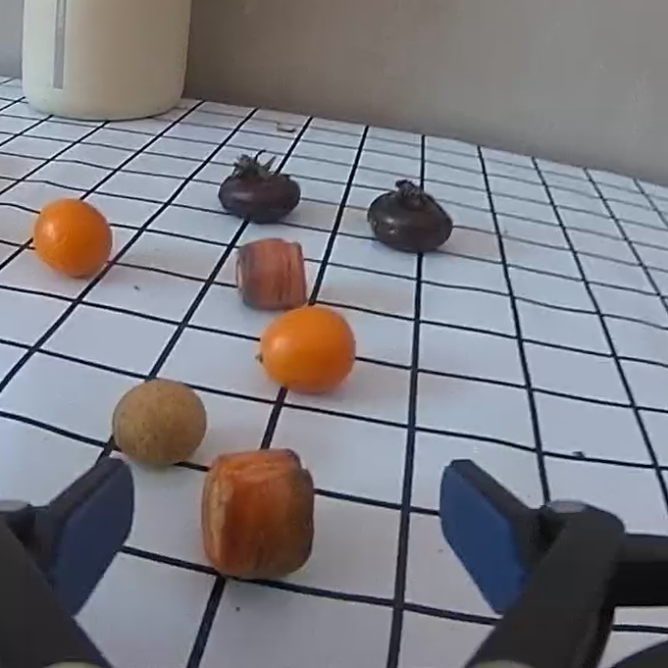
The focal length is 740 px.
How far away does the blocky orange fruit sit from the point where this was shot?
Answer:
6.6 inches
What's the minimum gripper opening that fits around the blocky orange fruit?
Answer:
1.1 inches
